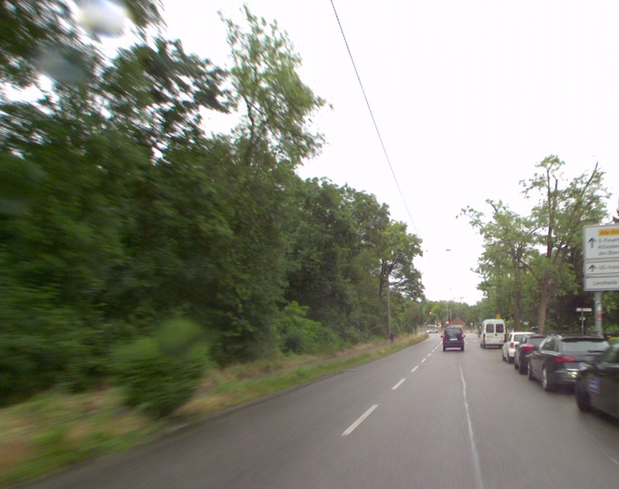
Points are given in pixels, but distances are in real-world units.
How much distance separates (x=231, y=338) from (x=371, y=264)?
51.5m

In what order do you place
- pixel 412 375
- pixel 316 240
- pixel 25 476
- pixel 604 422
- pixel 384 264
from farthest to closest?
pixel 384 264
pixel 316 240
pixel 412 375
pixel 604 422
pixel 25 476

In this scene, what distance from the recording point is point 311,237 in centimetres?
4300

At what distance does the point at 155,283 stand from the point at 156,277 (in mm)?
262

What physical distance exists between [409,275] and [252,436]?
69882 mm

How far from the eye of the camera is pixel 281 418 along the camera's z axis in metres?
9.23

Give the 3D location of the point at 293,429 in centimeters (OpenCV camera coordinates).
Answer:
(-26, 291, 796)

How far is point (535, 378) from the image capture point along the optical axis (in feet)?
45.0

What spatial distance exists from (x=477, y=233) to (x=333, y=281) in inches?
532

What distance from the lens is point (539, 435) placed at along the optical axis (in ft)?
20.2

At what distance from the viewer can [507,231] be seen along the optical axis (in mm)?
30186

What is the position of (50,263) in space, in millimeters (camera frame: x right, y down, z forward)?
(-7220, 728, 17277)

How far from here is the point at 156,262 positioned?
20575 millimetres

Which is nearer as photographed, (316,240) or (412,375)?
(412,375)

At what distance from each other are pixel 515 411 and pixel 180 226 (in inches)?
612

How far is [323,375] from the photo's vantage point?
61.9ft

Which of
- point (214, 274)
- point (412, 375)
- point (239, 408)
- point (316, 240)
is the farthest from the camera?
point (316, 240)

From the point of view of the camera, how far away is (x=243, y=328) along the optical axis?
24800 millimetres

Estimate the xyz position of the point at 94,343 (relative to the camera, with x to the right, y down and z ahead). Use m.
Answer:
(-6.79, 3.38, 18.66)

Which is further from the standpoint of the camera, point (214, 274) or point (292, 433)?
point (214, 274)

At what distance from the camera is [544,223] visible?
27.1m

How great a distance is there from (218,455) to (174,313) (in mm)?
14615

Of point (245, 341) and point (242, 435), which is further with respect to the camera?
point (245, 341)
